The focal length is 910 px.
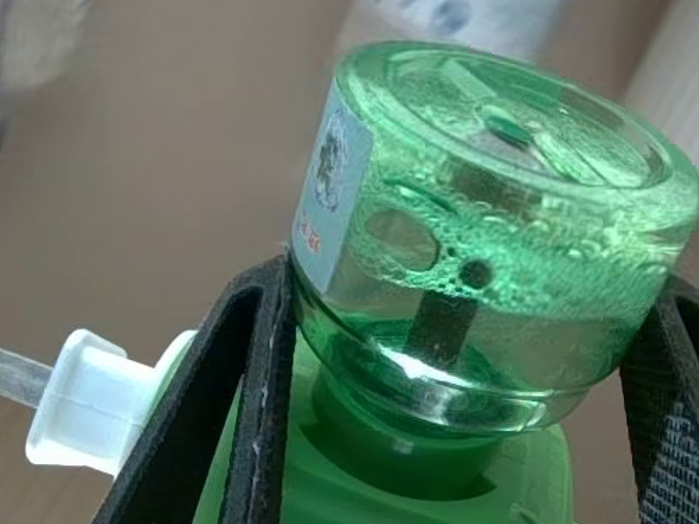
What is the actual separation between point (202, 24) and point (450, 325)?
28.7 cm

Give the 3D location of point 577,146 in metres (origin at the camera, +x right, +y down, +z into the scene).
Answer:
(0.027, -0.013, 0.105)

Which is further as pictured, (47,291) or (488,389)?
(47,291)

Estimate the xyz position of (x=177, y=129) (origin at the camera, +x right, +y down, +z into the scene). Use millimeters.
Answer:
(-70, -53, 376)

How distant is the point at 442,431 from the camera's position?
4.32 inches

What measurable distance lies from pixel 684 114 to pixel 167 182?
20.7cm

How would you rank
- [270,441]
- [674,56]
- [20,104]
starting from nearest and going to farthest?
[270,441], [674,56], [20,104]

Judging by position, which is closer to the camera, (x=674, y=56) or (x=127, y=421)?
(x=127, y=421)

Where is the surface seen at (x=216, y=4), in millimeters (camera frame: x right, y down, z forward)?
(-51, -99, 359)

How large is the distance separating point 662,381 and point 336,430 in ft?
0.132

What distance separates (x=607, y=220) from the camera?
9.4 cm

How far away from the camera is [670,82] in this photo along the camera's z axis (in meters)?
0.292

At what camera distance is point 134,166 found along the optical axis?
1.256ft

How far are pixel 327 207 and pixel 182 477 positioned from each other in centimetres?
3.4

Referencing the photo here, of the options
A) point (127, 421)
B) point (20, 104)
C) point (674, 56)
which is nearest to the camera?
point (127, 421)

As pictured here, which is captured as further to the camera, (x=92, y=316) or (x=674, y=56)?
(x=92, y=316)

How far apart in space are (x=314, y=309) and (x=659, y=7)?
25.9 cm

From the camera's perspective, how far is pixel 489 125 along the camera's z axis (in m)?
0.103

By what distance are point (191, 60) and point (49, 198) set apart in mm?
86

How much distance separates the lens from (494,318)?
0.099 m

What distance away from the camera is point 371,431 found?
112 millimetres

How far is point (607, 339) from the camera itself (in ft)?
0.345

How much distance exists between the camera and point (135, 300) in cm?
40.3
